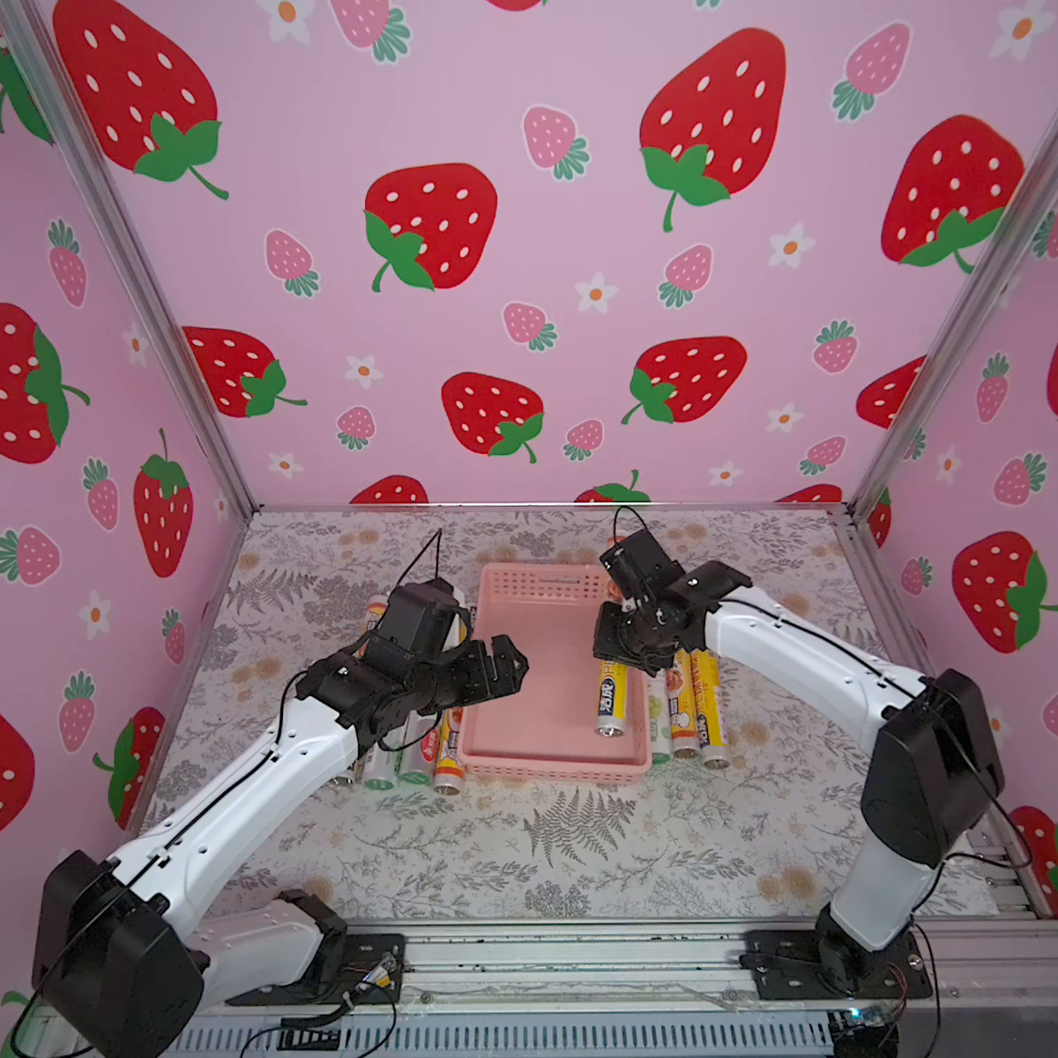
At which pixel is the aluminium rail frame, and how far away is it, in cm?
(455, 968), 76.7 cm
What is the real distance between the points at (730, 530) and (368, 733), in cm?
87.0
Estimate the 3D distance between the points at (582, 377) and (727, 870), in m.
0.763
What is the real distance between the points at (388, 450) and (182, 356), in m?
0.353
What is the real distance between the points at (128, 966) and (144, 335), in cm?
86.8
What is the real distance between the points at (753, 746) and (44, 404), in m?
1.016
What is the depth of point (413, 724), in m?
0.919
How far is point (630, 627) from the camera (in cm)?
74.9
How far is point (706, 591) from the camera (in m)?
0.624
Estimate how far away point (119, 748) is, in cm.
88.5
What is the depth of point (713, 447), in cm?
117.2
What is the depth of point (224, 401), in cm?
108.8
